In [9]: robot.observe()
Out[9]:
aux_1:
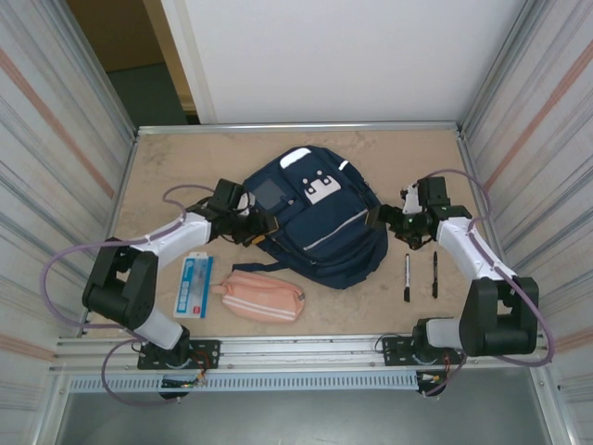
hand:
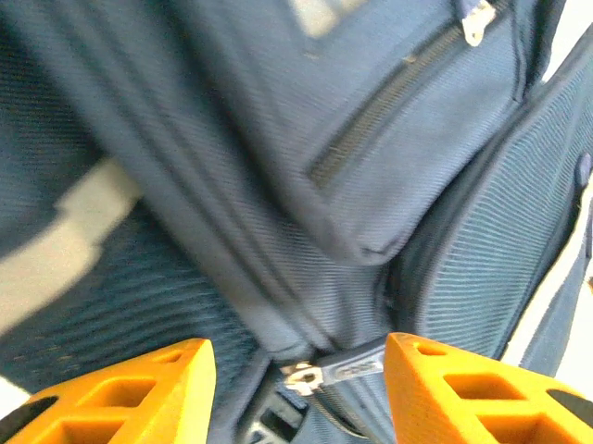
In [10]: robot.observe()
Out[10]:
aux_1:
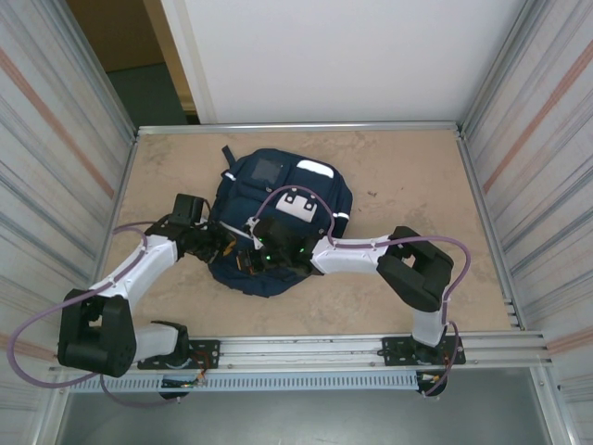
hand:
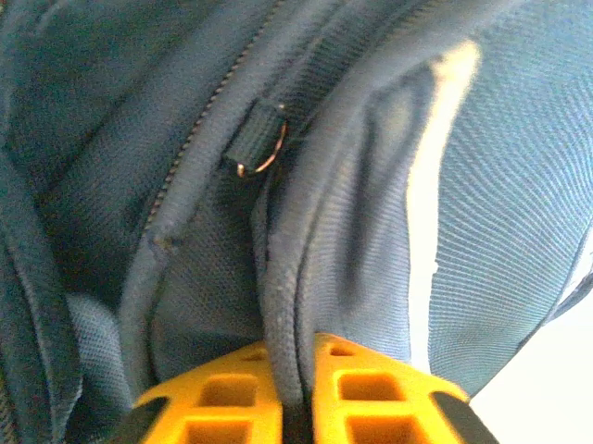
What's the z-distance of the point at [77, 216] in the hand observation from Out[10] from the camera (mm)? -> 83
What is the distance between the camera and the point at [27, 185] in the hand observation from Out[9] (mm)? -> 67
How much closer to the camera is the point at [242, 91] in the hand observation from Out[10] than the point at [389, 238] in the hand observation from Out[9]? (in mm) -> 33
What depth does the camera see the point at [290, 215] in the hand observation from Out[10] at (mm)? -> 68
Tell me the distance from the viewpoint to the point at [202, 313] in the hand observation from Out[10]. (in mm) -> 85
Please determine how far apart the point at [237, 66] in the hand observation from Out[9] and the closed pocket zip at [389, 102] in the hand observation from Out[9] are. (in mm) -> 46
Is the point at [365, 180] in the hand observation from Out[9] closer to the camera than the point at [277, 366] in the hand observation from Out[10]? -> no
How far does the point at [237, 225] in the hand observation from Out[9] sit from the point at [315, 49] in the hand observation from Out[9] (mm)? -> 43
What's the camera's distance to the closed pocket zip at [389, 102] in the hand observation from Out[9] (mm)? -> 97
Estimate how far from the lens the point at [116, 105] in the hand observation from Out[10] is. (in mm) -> 81
